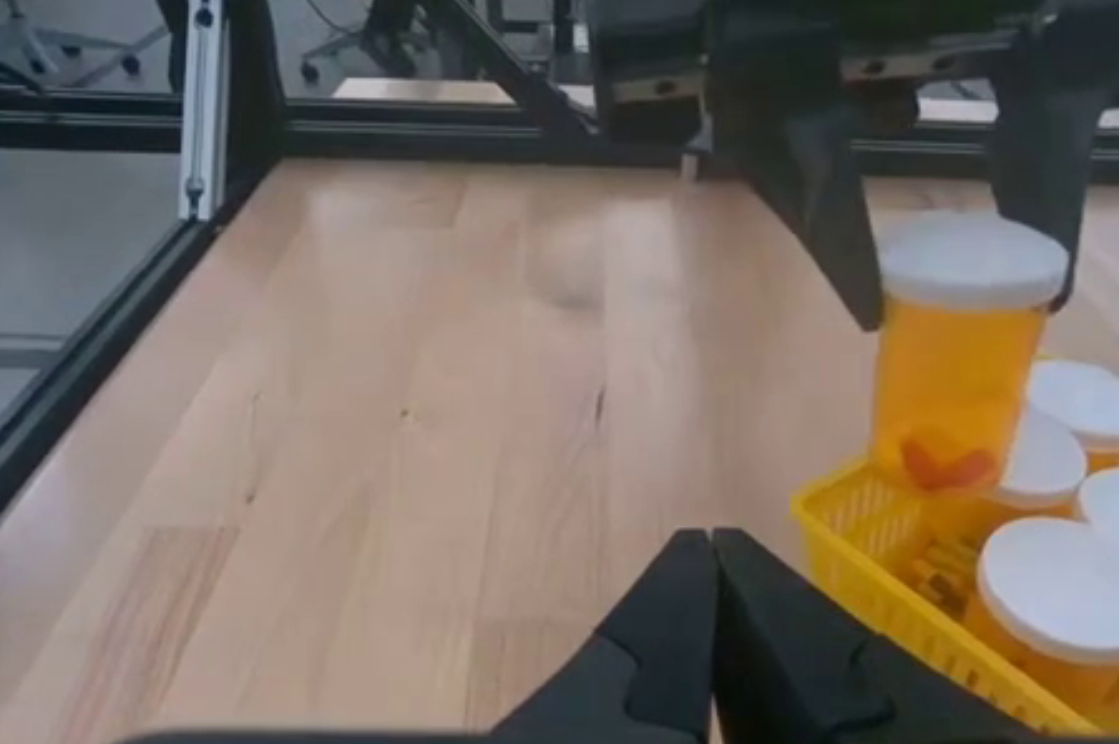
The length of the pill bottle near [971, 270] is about 0.08 m.
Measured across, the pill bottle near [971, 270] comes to 0.04 m.
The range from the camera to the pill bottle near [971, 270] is 0.21 m.
